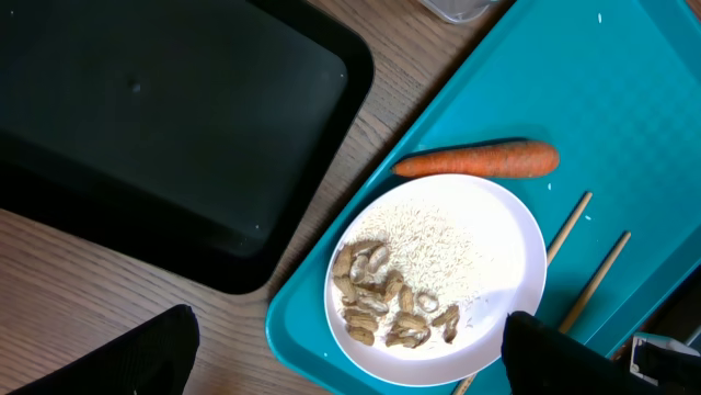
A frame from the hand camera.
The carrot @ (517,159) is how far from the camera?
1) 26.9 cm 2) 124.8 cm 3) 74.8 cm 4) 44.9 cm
1
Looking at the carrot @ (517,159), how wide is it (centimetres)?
2.1 cm
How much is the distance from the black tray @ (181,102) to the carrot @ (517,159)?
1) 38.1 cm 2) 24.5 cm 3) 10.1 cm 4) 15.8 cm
2
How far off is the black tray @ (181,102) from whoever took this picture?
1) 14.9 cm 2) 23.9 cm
2
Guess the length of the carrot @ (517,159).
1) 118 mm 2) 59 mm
1
